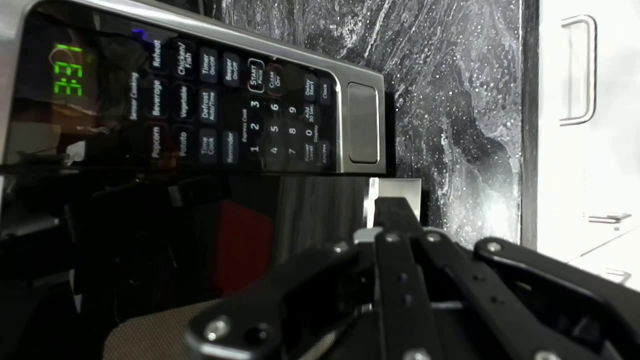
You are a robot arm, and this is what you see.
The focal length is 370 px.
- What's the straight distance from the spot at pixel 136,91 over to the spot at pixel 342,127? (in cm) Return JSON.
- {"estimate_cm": 16.0}
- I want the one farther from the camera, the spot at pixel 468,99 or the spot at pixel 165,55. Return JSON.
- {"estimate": "spot at pixel 468,99"}
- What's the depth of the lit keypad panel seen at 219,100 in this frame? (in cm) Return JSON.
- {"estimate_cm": 23.8}
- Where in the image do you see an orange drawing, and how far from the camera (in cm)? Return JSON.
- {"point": null, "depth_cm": null}
